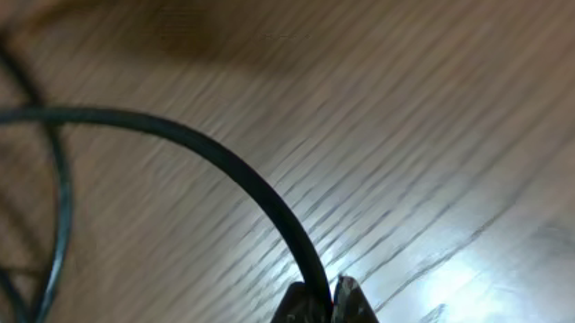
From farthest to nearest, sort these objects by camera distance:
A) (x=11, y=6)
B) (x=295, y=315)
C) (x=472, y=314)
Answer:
(x=472, y=314), (x=11, y=6), (x=295, y=315)

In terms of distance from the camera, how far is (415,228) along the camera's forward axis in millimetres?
172

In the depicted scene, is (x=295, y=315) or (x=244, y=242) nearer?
(x=295, y=315)

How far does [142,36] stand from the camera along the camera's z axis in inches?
6.08

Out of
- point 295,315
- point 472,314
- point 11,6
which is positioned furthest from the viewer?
point 472,314

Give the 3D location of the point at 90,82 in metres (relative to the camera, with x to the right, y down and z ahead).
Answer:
(-0.068, -0.027, 0.159)

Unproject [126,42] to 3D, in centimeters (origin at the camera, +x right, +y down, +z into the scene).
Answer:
(-5.4, -4.0, 15.5)

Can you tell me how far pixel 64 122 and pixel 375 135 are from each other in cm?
11.1

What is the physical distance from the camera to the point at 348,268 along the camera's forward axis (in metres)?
0.177

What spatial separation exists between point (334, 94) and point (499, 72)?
60 millimetres

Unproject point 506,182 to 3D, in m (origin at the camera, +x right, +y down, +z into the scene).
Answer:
(0.084, 0.008, 0.167)

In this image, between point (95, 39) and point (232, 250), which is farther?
point (232, 250)

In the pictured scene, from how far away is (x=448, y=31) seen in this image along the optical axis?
0.152 metres

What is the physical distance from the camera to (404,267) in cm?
17.6

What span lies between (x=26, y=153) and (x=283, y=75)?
3.81 inches

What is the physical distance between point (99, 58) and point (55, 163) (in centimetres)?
4.2

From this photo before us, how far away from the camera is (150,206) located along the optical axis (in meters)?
0.171

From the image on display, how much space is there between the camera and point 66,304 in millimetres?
182

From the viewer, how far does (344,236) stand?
0.568 ft

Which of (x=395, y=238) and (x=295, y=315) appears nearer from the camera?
(x=295, y=315)

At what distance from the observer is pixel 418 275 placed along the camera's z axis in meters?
0.177

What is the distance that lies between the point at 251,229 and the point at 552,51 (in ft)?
0.419

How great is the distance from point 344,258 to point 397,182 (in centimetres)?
3.7
